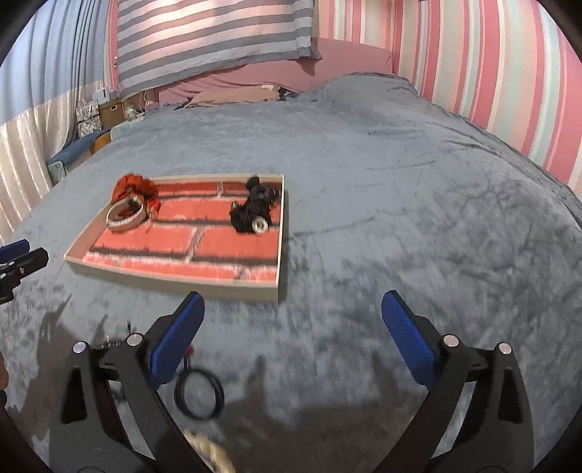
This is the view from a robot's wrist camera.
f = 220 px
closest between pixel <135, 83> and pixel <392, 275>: pixel <392, 275>
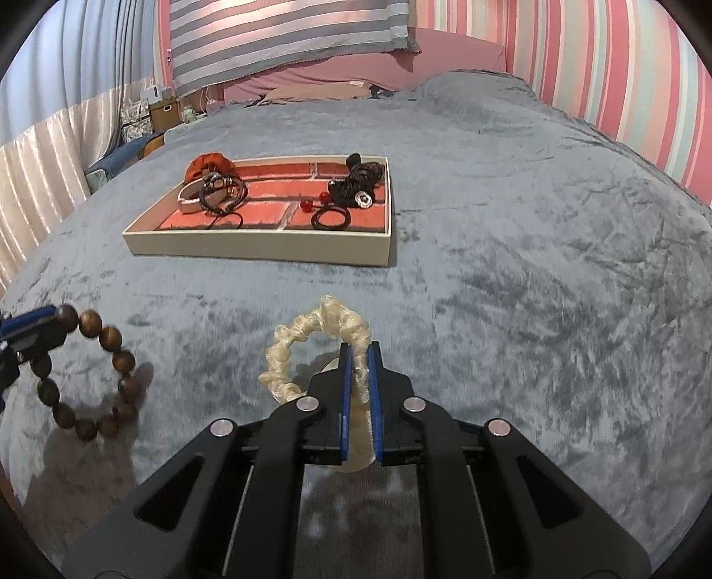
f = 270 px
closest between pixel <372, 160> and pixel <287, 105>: pixel <372, 160>
